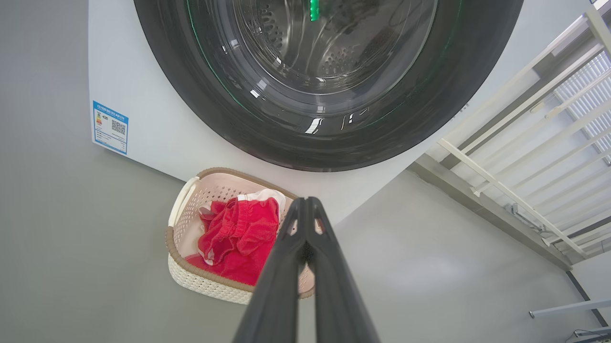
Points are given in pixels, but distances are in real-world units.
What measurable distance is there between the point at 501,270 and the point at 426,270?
0.791 m

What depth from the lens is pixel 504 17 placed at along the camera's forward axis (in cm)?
27.0

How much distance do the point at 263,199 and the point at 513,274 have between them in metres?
1.725

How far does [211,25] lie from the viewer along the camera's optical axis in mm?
327

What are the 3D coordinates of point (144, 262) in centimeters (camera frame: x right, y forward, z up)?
(-31.6, 43.7, -15.1)

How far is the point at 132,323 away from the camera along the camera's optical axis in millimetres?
372

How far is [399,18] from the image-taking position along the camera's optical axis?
328 mm

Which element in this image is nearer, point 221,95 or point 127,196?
point 221,95

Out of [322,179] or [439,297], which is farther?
[439,297]

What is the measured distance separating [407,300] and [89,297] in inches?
32.26

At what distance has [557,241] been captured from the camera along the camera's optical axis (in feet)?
6.723

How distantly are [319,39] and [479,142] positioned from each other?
1.636m

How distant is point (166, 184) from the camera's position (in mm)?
558

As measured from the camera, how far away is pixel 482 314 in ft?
3.112

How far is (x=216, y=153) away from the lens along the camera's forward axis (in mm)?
491

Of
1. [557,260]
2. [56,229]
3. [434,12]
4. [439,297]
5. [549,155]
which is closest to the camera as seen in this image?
[434,12]

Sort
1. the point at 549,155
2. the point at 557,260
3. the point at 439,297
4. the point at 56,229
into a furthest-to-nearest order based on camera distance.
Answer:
the point at 557,260
the point at 549,155
the point at 439,297
the point at 56,229

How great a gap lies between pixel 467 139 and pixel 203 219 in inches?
68.18

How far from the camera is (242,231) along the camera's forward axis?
41.6 cm

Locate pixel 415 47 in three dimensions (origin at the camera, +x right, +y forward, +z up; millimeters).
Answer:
(156, 334, 201)

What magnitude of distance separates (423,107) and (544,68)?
1.511m

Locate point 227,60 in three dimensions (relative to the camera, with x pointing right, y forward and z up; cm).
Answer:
(-12.8, 36.0, 19.5)

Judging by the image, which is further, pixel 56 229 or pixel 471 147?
pixel 471 147
